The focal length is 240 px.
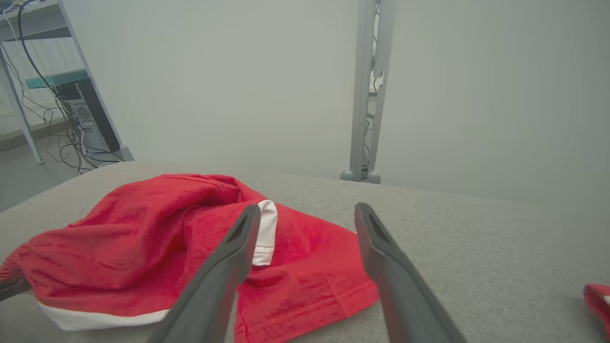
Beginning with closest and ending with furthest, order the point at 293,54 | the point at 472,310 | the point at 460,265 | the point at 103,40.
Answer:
the point at 472,310 → the point at 460,265 → the point at 293,54 → the point at 103,40

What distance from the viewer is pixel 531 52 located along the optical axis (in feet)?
1.453

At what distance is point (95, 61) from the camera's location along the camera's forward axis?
0.816m

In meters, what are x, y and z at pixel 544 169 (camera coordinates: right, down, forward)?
(0.566, -0.003, 0.535)

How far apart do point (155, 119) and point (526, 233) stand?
3.409ft

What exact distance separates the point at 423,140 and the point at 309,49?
1.201 ft

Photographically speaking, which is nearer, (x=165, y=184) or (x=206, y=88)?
(x=165, y=184)

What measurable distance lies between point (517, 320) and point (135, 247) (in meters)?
0.310

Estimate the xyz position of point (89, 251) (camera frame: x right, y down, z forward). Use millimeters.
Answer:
(-171, 64, 182)

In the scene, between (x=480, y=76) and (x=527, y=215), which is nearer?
(x=527, y=215)

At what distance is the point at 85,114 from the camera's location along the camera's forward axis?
1.414 meters

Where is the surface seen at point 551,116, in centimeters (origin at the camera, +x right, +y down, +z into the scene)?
(52.9, -11.7, 48.1)

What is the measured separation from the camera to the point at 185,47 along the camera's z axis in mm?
676

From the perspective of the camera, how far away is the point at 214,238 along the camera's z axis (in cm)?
19.4

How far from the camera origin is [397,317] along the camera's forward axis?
0.201 ft

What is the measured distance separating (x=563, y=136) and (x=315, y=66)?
57.6cm

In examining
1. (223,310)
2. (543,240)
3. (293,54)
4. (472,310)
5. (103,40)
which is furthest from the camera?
(103,40)

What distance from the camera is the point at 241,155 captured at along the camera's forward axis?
808 mm

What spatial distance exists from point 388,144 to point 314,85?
9.90 inches

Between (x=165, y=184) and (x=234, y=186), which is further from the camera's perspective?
(x=234, y=186)

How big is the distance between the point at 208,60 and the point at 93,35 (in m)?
0.464

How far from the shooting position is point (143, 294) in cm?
18.6

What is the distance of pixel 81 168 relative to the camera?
1378 millimetres
